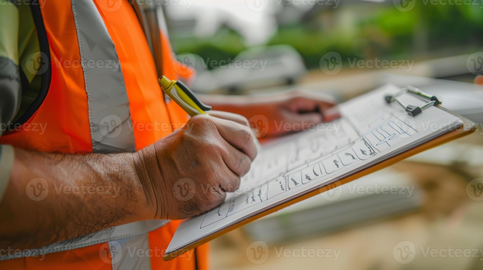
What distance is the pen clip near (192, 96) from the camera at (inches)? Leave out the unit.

11.8

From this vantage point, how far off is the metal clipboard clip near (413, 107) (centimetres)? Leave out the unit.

28.4

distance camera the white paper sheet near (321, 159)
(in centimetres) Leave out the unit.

29.4

